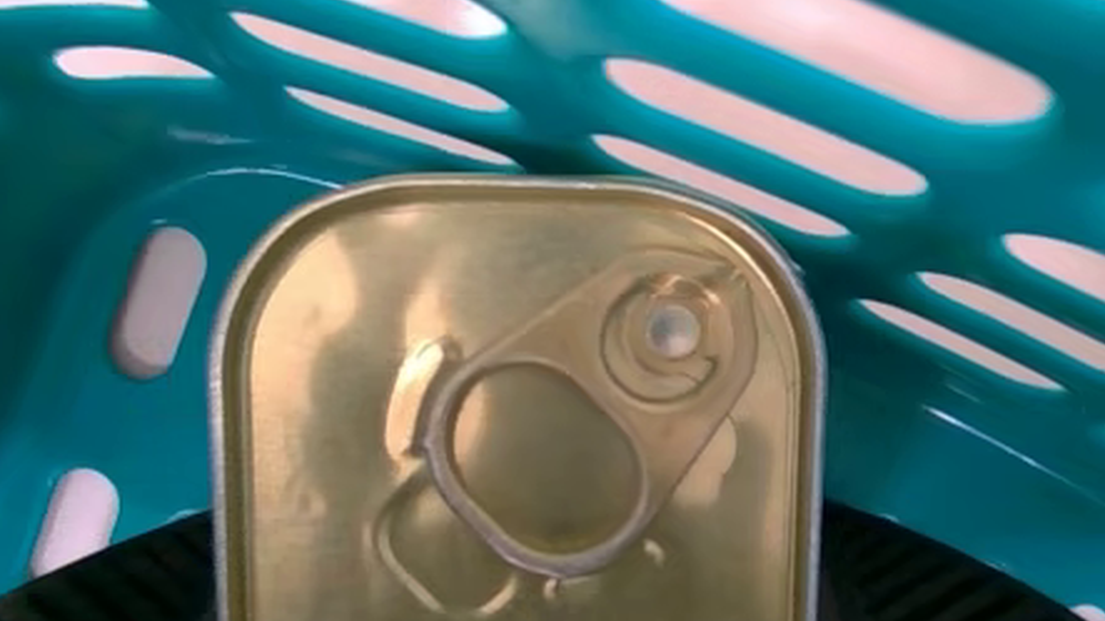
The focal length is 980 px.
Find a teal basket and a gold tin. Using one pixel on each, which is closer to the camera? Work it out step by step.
Teal basket: at (1058, 118), depth ≈ 5.6 cm
Gold tin: at (520, 405), depth ≈ 9.1 cm
Comparison: 5.6 < 9.1
Closer: teal basket
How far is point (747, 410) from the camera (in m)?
0.09
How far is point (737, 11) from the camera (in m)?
0.06
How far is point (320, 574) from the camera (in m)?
0.09
